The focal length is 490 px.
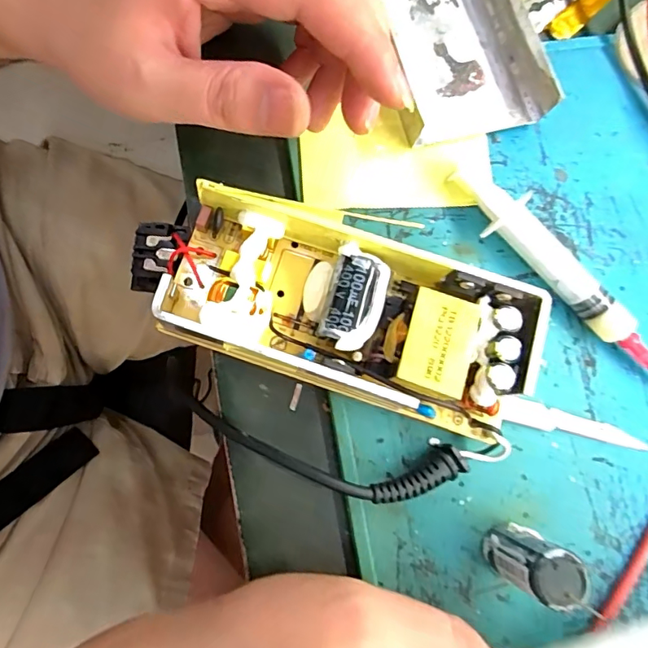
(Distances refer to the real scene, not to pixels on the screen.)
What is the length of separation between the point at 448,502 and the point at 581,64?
199mm

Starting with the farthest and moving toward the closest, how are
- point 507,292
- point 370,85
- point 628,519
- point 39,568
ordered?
point 39,568, point 628,519, point 507,292, point 370,85

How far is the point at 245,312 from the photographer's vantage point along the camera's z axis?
6.69 inches

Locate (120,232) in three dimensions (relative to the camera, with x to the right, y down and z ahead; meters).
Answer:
(-0.166, -0.076, 0.373)

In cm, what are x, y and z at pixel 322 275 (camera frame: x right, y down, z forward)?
(-0.2, -2.0, 19.2)

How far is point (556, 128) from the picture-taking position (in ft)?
0.727

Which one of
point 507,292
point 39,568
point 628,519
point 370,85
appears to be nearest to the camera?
point 370,85

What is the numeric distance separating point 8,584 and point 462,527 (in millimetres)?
349

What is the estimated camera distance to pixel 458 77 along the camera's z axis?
0.215m

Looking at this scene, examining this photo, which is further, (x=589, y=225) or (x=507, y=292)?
(x=589, y=225)

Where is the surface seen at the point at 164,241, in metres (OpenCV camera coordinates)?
(-0.069, -0.036, 0.199)

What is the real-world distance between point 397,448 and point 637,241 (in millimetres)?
134

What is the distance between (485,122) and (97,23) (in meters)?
0.160

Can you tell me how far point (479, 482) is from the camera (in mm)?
202

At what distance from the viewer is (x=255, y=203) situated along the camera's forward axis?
175 mm

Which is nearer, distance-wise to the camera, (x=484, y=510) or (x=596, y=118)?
(x=484, y=510)

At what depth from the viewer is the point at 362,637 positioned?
0.493 ft

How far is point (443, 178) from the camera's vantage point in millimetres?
207

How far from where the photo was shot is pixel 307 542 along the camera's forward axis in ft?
0.631

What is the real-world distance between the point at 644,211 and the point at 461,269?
0.325 feet

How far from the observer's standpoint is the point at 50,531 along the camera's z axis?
0.381 m

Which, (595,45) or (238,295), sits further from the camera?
(595,45)

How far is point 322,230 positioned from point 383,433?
0.267 ft
